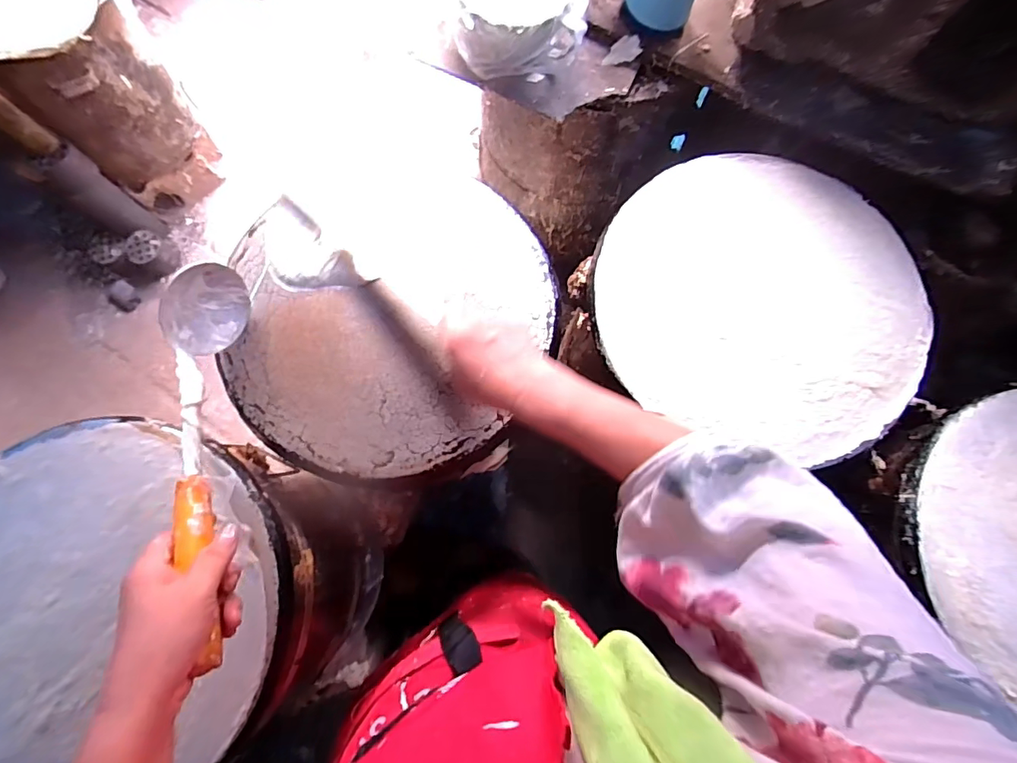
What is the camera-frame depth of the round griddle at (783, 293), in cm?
54.0
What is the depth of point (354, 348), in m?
0.519
